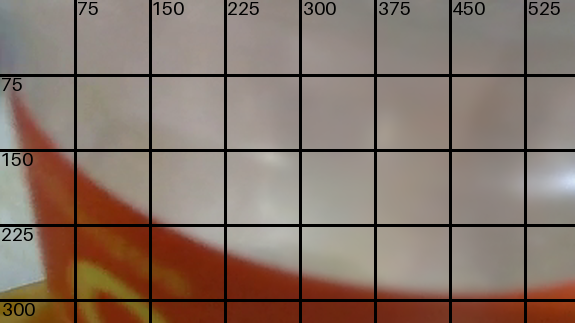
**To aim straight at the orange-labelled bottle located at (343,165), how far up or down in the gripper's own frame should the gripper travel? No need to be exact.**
2 centimeters up in the wrist view.

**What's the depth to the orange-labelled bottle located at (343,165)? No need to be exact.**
9 centimeters or so.

